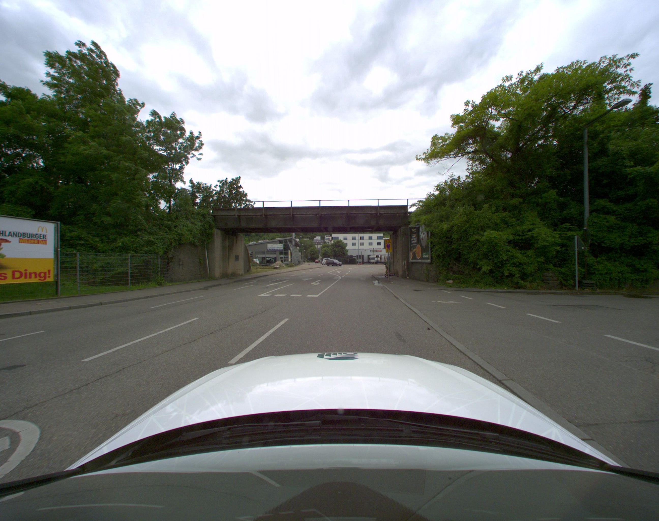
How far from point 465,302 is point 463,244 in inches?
243

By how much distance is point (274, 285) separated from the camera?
1653cm

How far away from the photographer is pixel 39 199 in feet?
52.9

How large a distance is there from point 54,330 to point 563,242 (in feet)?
64.2

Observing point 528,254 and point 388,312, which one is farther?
point 528,254

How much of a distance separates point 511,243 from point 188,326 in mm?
14788

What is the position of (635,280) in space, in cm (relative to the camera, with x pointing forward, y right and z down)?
(1175, 1436, 102)

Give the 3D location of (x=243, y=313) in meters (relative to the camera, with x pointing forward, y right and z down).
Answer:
(7.44, -2.74, 1.63)

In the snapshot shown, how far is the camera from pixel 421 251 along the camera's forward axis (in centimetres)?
1716

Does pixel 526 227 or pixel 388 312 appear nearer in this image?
pixel 388 312

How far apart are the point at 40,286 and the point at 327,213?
17.4 m

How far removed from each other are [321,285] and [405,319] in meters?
9.45

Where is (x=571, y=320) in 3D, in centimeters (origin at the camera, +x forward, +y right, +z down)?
(572, 551, 142)

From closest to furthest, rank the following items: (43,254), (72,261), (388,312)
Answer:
(388,312)
(43,254)
(72,261)

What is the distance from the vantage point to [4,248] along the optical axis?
954 centimetres

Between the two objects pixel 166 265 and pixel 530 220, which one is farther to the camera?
pixel 166 265

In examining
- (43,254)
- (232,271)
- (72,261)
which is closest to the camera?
(43,254)

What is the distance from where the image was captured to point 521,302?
8455 mm

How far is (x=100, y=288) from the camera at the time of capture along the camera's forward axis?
13.8 metres

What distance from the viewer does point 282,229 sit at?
2592 centimetres

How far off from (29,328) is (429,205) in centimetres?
1867

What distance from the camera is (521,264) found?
12.2 metres

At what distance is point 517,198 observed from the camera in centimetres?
1435
